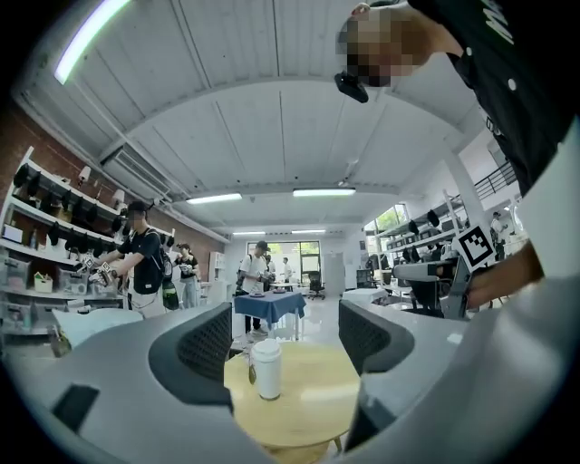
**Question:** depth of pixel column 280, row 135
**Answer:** Maybe 1.71 m.

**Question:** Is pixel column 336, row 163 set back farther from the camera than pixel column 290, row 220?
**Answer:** Nope

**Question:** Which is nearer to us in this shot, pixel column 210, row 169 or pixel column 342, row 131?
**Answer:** Pixel column 342, row 131 is closer to the camera.

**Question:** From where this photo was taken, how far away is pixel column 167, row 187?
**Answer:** Depth: 2.18 m.

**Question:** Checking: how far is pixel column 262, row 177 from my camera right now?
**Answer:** 2.61 m or so.

